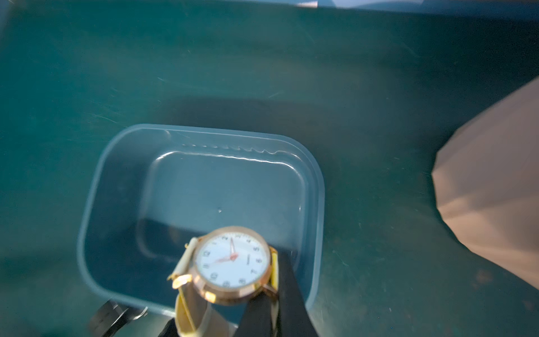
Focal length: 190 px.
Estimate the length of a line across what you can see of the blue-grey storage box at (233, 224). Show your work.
True size ≈ 24.2 cm
Opposite edges: (84, 213), (322, 232)
Apparent size = √((322 − 84)² + (232 − 213)²) = 239 px
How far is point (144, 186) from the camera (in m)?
0.248
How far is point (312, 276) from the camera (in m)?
0.159
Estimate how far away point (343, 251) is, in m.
0.218
